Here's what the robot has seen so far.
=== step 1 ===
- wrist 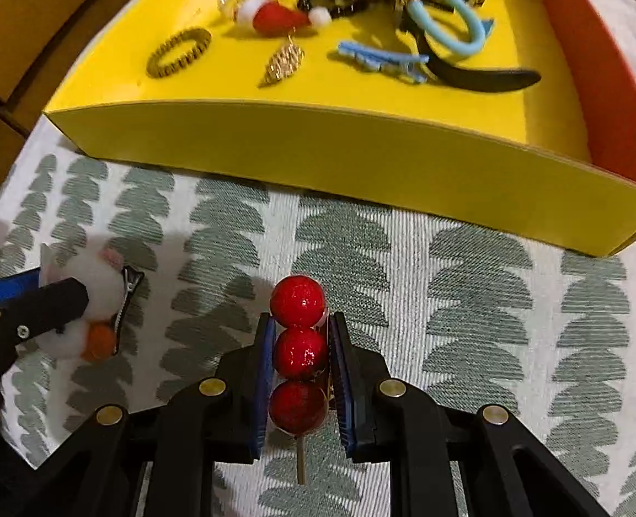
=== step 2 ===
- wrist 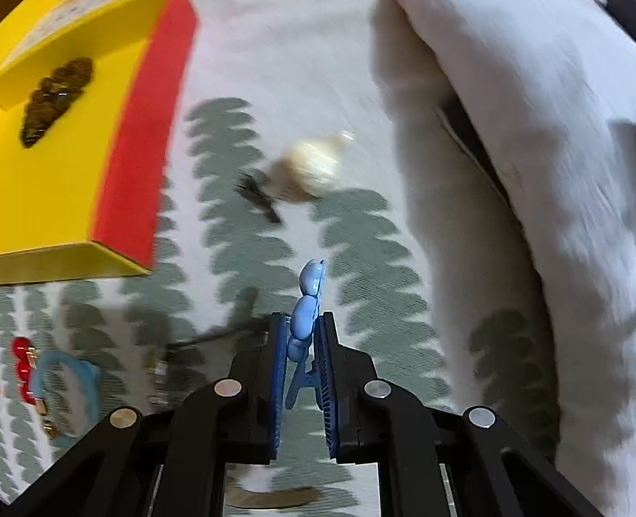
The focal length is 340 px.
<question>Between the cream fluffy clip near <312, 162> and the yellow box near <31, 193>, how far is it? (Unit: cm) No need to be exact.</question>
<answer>25</answer>
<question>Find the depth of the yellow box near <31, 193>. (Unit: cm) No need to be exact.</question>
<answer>22</answer>
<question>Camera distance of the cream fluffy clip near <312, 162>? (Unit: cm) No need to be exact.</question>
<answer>17</answer>
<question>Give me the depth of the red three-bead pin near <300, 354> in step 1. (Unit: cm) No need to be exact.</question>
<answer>11</answer>
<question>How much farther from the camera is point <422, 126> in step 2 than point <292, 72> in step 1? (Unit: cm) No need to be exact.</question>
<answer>3</answer>
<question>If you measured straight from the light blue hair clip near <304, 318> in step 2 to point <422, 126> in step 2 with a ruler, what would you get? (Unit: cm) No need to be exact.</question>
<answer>17</answer>
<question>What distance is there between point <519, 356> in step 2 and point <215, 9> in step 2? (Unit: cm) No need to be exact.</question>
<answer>37</answer>
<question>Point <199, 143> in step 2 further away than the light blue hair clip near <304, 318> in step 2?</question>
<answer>yes</answer>
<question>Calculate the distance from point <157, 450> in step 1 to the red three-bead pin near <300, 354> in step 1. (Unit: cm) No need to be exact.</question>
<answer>6</answer>
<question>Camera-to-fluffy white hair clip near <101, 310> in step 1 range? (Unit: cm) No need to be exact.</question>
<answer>13</answer>
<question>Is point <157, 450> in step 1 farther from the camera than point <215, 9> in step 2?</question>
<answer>no</answer>
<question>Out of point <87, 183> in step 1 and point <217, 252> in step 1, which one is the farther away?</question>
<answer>point <87, 183> in step 1</answer>
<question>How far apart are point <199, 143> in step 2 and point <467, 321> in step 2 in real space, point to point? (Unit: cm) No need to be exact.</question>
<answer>20</answer>
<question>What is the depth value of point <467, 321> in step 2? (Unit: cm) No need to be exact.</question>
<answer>18</answer>
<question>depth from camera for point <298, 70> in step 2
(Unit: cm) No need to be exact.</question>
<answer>23</answer>
